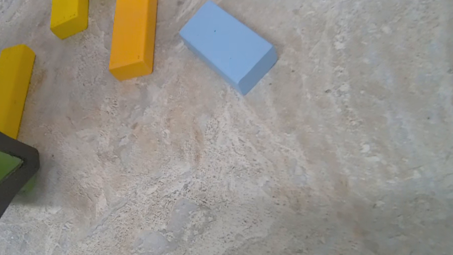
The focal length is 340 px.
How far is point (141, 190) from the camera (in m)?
0.22
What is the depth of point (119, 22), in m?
0.25
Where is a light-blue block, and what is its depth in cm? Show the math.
Location: (228, 46)
Edges: (211, 65), (246, 25)
Span in pixels = √((246 - 211)² + (65 - 25)²) = 53 px
True span ≈ 3.0 cm
Depth = focal length · true span / span in pixels = 340 · 3.0 / 53 = 19.2 cm
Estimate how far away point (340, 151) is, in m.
0.17
